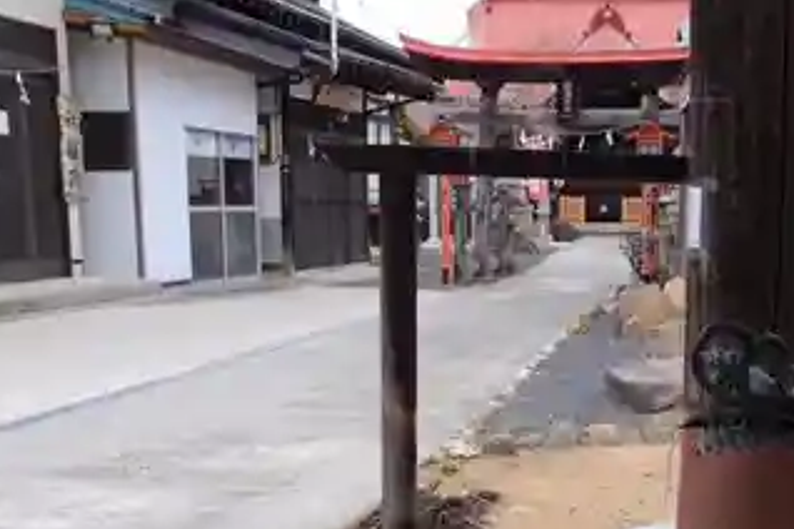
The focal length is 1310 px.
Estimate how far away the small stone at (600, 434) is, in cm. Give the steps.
Opposite edges: (582, 434), (620, 434)
True span ≈ 21.7 cm
Apparent span = 620 - 582 = 38 px
Distance = focal length × true span / apparent span = 1310 × 21.7 / 38 = 748.1 cm
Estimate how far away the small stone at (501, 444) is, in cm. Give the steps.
Opposite edges: (480, 447), (518, 447)
True span ≈ 20.3 cm
Apparent span = 518 - 480 = 38 px
Distance = focal length × true span / apparent span = 1310 × 20.3 / 38 = 699.8 cm
